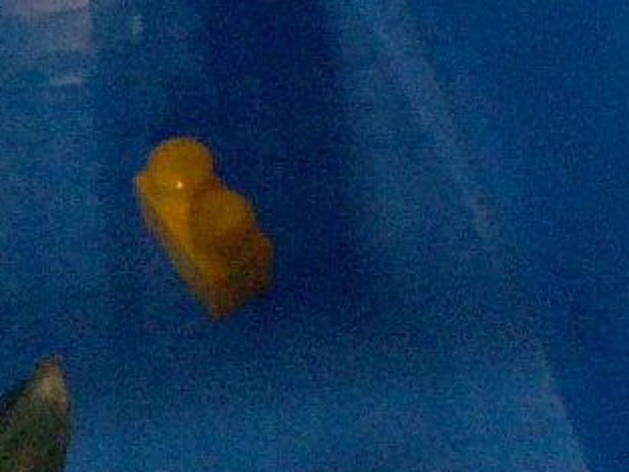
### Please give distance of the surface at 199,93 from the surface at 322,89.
Around 6.7 cm, point to point.

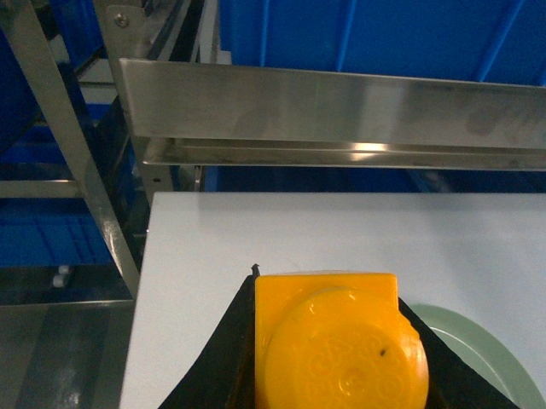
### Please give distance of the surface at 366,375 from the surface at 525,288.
Around 44.0 cm, point to point.

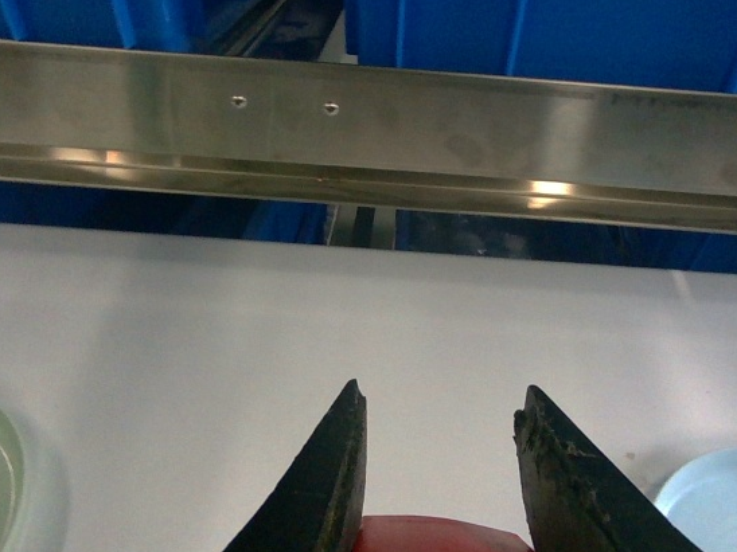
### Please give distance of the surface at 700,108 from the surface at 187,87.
Around 31.0 cm, point to point.

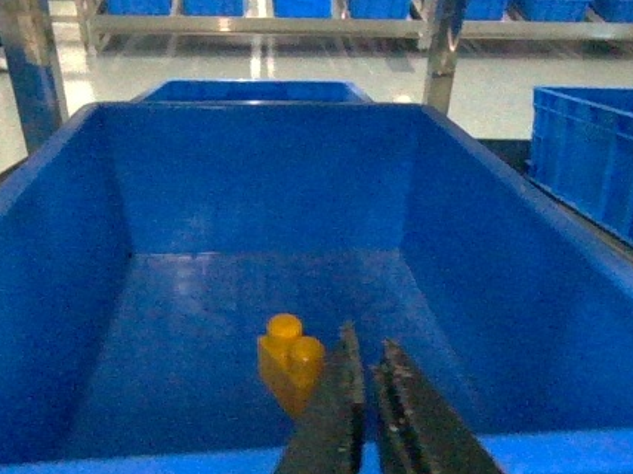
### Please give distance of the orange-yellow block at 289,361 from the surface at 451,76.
Around 63.0 cm, point to point.

